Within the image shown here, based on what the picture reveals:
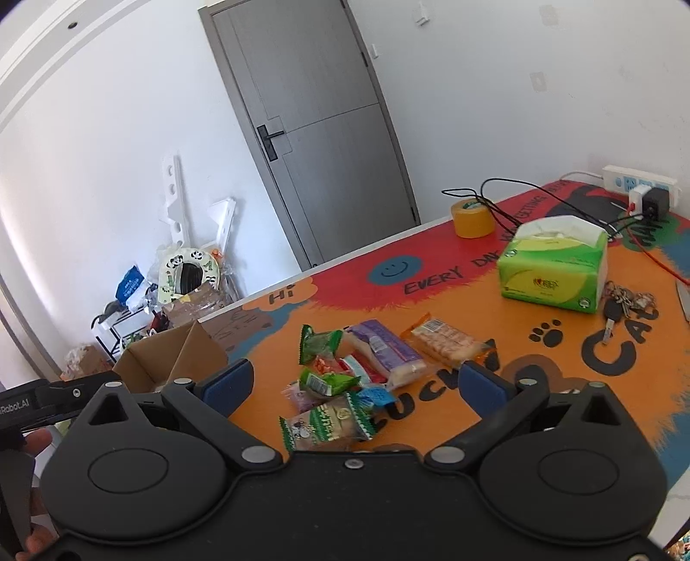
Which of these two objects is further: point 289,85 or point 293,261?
point 293,261

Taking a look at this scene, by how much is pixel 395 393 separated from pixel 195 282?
172.0cm

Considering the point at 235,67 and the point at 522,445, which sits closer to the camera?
the point at 522,445

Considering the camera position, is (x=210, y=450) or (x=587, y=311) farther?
(x=587, y=311)

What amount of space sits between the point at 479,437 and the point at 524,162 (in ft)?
3.360

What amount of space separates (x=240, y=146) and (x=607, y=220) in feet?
6.079

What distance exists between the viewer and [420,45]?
1.049 metres

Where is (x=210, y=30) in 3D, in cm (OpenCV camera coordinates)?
(-86.6, -153.0, 134.0)

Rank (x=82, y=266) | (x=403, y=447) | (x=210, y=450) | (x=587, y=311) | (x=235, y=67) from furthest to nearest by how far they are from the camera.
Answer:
(x=82, y=266)
(x=235, y=67)
(x=587, y=311)
(x=403, y=447)
(x=210, y=450)

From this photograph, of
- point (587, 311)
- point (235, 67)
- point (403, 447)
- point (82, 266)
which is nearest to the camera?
point (403, 447)

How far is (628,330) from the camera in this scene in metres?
0.258

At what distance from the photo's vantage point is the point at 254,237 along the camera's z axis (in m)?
1.974

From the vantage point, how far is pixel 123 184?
5.280 ft

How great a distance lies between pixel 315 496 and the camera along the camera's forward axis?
0.046 meters

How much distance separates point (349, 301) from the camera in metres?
0.506

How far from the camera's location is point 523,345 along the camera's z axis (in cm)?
31.2

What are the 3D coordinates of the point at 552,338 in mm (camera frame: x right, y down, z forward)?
(216, 58, 302)

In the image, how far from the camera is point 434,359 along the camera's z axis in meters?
0.345

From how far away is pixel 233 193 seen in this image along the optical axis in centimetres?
182.8

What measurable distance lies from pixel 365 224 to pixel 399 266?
1.602 meters

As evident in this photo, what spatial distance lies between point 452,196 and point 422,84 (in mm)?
569

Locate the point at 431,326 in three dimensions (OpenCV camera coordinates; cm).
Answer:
(8.8, 4.7, 35.9)

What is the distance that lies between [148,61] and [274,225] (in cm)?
142.6
